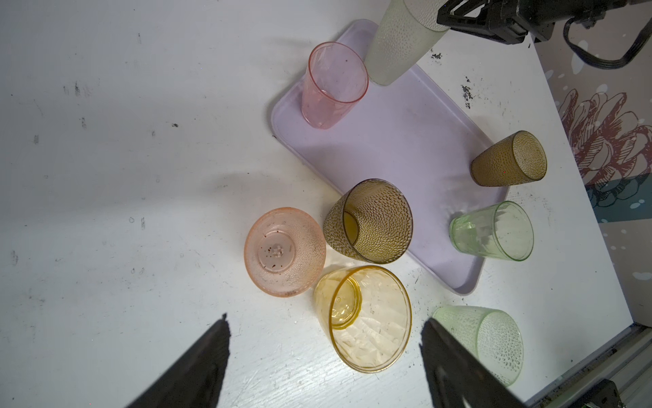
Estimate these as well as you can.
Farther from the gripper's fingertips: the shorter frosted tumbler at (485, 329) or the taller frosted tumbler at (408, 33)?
The taller frosted tumbler.

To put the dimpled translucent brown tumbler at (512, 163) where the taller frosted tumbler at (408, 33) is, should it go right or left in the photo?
Left.

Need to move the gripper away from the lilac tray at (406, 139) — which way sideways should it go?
Left.

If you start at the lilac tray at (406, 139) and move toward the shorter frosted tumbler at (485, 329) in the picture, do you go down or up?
Down.

